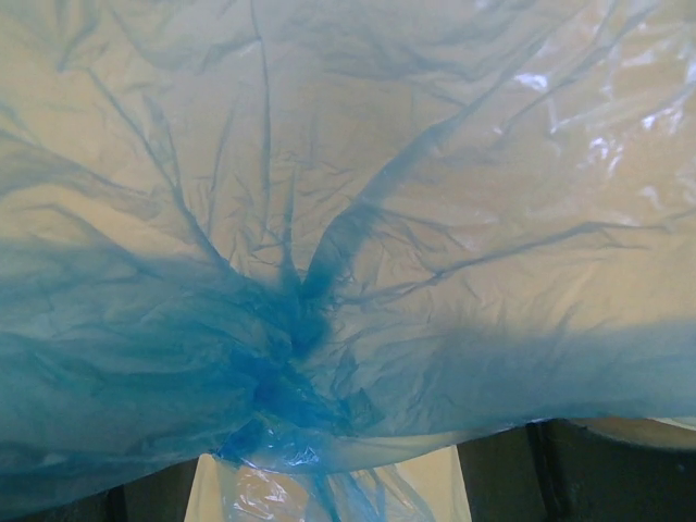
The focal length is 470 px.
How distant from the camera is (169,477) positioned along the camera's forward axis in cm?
10.2

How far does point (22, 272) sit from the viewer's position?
142mm

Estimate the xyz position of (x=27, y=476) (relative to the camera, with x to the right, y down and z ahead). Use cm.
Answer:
(-3.9, 2.6, 5.6)

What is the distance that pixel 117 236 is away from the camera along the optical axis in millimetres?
145

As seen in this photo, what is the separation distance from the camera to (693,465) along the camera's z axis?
0.045m

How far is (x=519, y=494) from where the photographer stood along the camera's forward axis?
86 millimetres

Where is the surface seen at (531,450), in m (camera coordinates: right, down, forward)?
(0.031, 0.033, 0.081)

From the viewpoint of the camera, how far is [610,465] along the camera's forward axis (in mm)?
57

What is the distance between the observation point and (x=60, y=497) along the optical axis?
0.203 feet

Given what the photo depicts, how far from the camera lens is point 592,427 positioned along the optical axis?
6.9 centimetres

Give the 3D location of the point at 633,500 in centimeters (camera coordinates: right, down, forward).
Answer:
(3.3, 2.8, 5.4)

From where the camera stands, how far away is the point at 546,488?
7.5 centimetres
